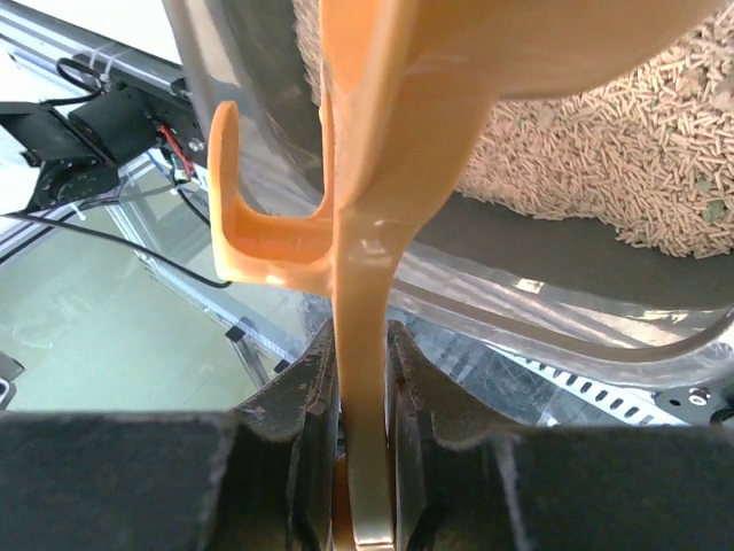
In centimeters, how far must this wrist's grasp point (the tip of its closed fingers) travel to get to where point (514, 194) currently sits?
15.4

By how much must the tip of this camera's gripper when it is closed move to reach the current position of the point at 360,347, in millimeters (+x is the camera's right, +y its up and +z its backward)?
(0, 2, 56)

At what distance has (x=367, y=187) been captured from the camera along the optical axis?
7.7 centimetres

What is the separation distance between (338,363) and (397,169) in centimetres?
4.3

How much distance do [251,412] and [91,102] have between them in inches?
17.89

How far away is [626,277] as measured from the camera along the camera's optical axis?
0.242 meters

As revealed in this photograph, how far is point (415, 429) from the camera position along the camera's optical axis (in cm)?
6.9

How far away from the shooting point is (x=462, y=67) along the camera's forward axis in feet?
0.209

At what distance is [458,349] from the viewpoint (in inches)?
16.57

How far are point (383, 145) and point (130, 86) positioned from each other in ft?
1.503

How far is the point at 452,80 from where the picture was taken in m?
0.065

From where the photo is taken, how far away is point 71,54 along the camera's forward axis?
47.3 centimetres

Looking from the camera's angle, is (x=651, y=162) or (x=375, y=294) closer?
(x=375, y=294)

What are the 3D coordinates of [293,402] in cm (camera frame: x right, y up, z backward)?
(-1.5, -2.4, -8.5)

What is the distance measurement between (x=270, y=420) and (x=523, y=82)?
0.067 meters

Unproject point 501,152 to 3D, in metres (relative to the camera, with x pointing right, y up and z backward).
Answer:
(0.072, 0.067, -0.244)

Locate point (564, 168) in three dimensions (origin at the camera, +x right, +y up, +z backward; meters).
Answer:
(0.100, 0.055, -0.228)

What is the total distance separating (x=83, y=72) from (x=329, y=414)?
545 mm

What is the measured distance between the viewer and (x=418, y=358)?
0.114 metres

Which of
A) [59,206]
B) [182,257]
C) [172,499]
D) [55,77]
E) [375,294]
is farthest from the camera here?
[182,257]

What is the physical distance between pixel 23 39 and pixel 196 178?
0.279 metres

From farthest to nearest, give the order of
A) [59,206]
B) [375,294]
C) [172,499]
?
[59,206]
[375,294]
[172,499]

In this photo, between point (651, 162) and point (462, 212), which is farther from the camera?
point (462, 212)

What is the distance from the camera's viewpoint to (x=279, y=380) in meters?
0.097

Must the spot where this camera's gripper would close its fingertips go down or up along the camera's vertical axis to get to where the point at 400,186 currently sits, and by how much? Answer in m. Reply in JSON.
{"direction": "up", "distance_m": 0.032}

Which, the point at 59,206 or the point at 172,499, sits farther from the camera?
the point at 59,206

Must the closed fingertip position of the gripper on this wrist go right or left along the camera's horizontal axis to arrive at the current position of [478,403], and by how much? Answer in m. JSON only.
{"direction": "right", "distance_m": 0.023}
